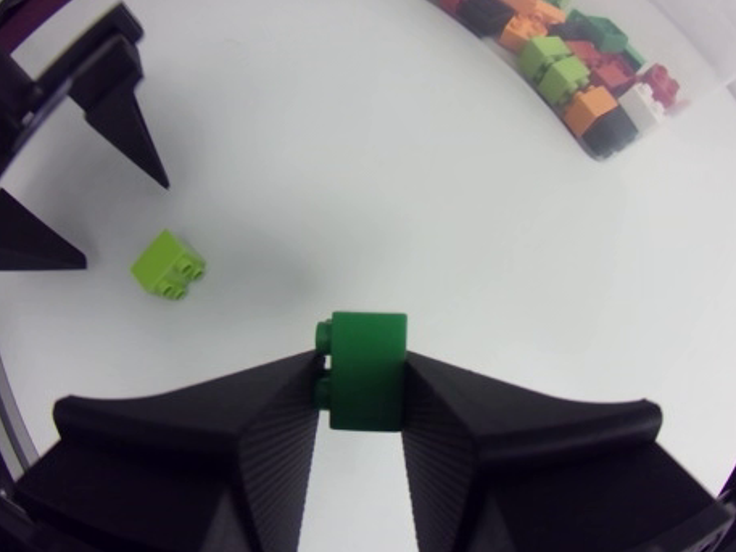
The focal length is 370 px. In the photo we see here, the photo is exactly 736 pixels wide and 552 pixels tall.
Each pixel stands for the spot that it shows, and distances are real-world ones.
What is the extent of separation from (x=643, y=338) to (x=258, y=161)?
11.39 inches

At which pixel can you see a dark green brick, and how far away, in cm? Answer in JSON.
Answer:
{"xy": [364, 364], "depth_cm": 9.3}

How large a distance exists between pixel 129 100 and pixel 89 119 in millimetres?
20

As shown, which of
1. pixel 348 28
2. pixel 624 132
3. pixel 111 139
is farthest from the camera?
pixel 348 28

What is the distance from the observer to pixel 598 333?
0.20 m

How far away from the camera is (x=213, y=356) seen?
19.3 centimetres

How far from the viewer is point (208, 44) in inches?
9.43

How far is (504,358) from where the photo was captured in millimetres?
199

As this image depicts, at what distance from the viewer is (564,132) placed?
9.11 inches

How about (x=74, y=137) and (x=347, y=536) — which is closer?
(x=347, y=536)

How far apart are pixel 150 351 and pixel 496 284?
212 mm

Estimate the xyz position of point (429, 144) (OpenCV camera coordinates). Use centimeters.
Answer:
(4.0, -8.5, 22.4)

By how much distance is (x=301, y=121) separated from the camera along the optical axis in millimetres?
224

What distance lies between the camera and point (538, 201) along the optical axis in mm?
219

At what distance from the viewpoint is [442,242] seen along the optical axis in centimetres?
21.1

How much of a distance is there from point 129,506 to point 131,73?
0.495 ft

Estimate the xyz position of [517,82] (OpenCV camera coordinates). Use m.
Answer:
(0.117, -0.149, 0.239)

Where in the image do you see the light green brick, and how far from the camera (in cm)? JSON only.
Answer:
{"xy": [166, 263], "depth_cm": 17.0}

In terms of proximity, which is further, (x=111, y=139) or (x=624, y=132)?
(x=624, y=132)

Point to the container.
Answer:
(701, 55)
